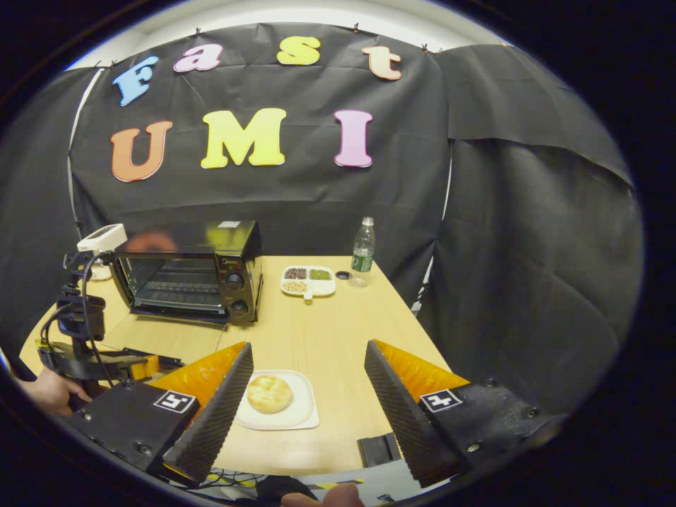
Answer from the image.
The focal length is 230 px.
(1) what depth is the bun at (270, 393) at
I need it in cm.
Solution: 26.4 cm
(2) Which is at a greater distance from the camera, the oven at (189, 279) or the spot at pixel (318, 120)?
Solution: The spot at pixel (318, 120)
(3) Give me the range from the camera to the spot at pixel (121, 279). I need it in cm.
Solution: 32.2 cm
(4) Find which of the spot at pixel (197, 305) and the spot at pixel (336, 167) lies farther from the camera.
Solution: The spot at pixel (336, 167)
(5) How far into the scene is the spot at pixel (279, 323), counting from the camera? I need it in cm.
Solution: 46.3 cm
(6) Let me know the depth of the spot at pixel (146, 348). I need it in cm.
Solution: 29.8 cm
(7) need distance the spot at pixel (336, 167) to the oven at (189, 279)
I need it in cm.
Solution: 73.0 cm
